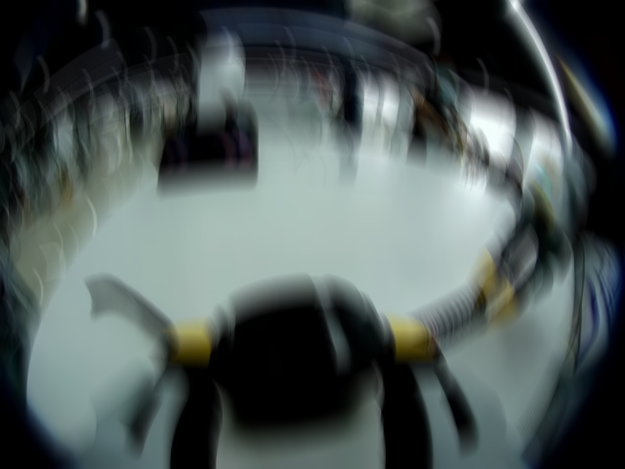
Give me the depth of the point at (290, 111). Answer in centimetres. 94.0
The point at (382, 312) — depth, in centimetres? 17.9
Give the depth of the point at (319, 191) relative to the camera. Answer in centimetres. 36.8
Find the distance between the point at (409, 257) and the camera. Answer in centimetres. 24.7
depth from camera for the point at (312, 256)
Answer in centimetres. 23.0
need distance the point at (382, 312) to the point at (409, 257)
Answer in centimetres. 10.3
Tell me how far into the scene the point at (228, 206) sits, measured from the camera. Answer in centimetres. 29.7
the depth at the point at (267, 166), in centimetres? 45.9
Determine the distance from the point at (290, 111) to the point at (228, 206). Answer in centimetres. 88.8
